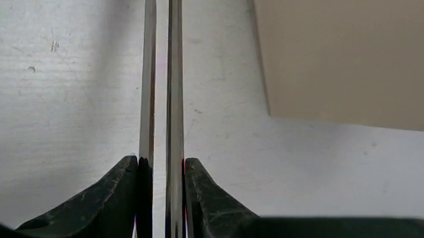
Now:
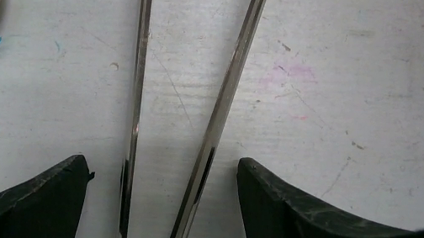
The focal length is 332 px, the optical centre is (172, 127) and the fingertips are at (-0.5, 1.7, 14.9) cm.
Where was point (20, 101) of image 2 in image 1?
out of view
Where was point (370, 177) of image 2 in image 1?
[206, 130]
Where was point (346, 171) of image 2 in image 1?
[192, 128]
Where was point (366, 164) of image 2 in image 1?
[203, 122]
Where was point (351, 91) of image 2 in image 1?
[192, 78]
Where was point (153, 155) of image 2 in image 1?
[69, 133]
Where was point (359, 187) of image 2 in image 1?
[201, 136]
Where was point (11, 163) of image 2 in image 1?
out of view
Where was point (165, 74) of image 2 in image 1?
[71, 73]
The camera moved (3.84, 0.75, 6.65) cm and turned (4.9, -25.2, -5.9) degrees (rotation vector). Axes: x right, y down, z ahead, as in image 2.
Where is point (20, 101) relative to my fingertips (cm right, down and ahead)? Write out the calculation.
Same point in image 1: out of view, so can't triangulate
Estimated depth ≈ 15.4 cm
Right of the camera = (x − centre x) × depth ÷ focal length = (20 − 172) × 15.4 ÷ 332 = -7.1 cm
Down from the camera = (y − centre y) × depth ÷ focal length = (101 − 127) × 15.4 ÷ 332 = -1.2 cm
From the fingertips = (right, down, depth) − fingertips = (-7.1, -1.2, 15.4) − (-0.5, 1.7, 14.9) = (-6.6, -2.9, 0.5) cm
Between the fingers? no
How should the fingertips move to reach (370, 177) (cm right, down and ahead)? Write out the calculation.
Same point in image 1: (206, 130)
Lens distortion: small
With the camera's turn undone = (206, 130) rotated by (-4.9, 25.2, 5.9) degrees = (370, 174)
Shift in y = 174 − 177 = -3 px, too small to triangulate
Estimated depth ≈ 15.4 cm
Right of the camera = (x − centre x) × depth ÷ focal length = (370 − 172) × 15.4 ÷ 332 = 9.2 cm
Down from the camera = (y − centre y) × depth ÷ focal length = (177 − 127) × 15.4 ÷ 332 = 2.3 cm
From the fingertips = (right, down, depth) − fingertips = (9.2, 2.3, 15.4) − (-0.5, 1.7, 14.9) = (9.7, 0.6, 0.5) cm
Between the fingers? no
